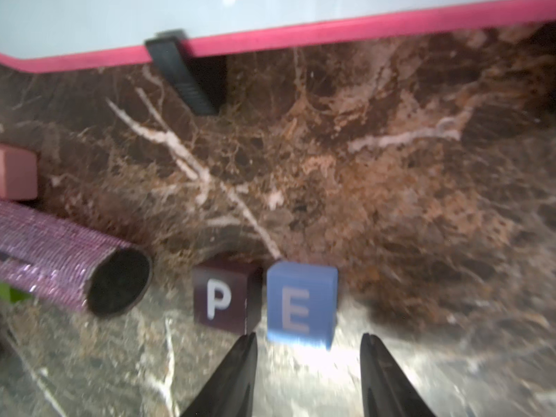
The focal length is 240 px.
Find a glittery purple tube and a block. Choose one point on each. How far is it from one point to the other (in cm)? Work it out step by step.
Glittery purple tube: pixel (76, 266), depth ≈ 11.5 cm
Block: pixel (301, 292), depth ≈ 10.1 cm
Difference across the image ≈ 11.1 cm
Depth difference = 11.5 - 10.1 = 1.4 cm
Distance = sqrt(difference across the image^2 + depth difference^2) = sqrt(11.1^2 + 1.4^2) = 11.2 cm
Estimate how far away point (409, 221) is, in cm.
9.9
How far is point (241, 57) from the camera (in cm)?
11.1
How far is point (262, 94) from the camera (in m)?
0.110
